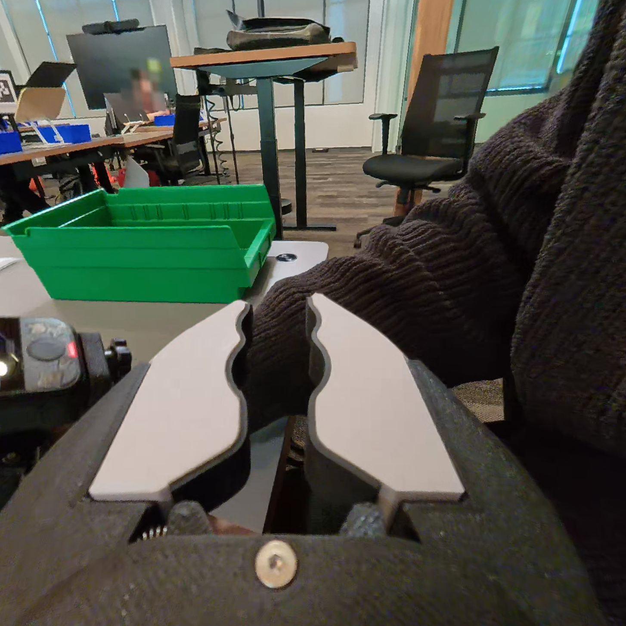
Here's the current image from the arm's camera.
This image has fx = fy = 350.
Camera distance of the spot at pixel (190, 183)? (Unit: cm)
Estimated at 460.4 cm.

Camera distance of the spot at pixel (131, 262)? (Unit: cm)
Estimated at 39.7 cm.

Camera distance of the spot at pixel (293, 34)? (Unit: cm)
Estimated at 137.0 cm.

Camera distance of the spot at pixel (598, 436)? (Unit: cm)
Estimated at 15.7 cm.

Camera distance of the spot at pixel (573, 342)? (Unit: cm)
Estimated at 15.9 cm.

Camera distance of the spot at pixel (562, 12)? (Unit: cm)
Estimated at 477.1 cm.

